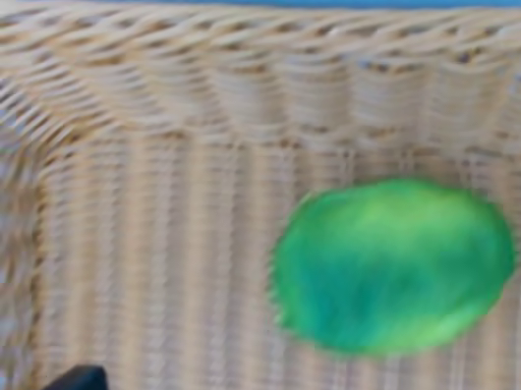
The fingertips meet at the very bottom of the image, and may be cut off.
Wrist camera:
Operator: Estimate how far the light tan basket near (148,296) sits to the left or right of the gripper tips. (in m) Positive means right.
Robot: -0.069
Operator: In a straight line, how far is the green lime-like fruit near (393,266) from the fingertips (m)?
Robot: 0.087
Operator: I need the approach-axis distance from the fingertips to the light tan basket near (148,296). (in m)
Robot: 0.126
